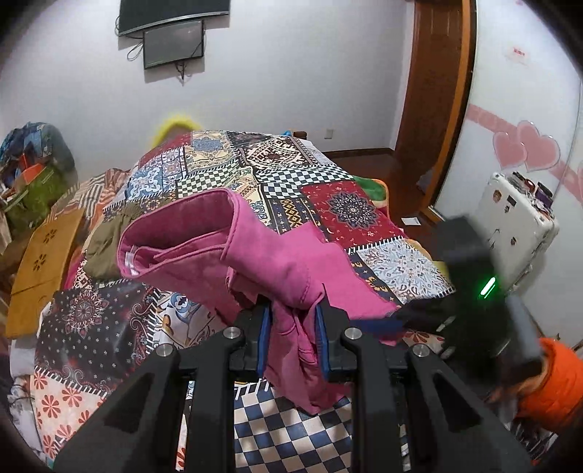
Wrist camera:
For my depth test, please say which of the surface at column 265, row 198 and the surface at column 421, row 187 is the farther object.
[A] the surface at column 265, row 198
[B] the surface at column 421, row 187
[B]
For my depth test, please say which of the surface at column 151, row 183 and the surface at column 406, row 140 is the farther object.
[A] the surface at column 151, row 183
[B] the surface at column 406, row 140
[B]
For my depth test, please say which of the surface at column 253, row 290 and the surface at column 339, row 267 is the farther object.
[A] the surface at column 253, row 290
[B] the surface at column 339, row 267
[B]
